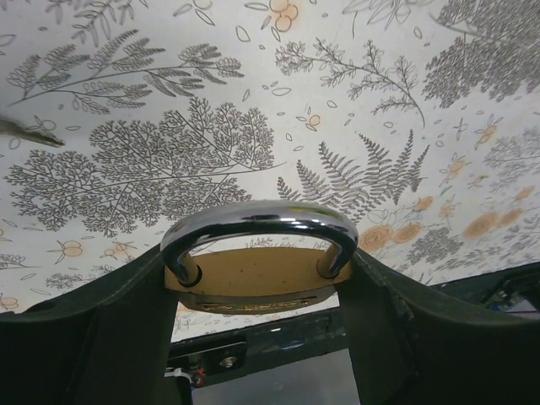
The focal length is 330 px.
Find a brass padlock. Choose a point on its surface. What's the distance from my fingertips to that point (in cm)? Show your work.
Where the fingertips would meet: at (260, 245), depth ≈ 14.9 cm
Brass padlock: at (250, 280), depth ≈ 12.3 cm
Forward = object depth − fingertip depth = 12.3 − 14.9 = -2.6 cm
Right of the fingertips ≈ -0.4 cm
Down from the fingertips ≈ 1.0 cm
Distance = √(forward² + right² + down²) = √((-2.6)² + (-0.4)² + 1.0²) = 2.8 cm
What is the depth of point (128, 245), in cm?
23.2
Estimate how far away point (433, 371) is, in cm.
6.2
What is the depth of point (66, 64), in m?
0.149
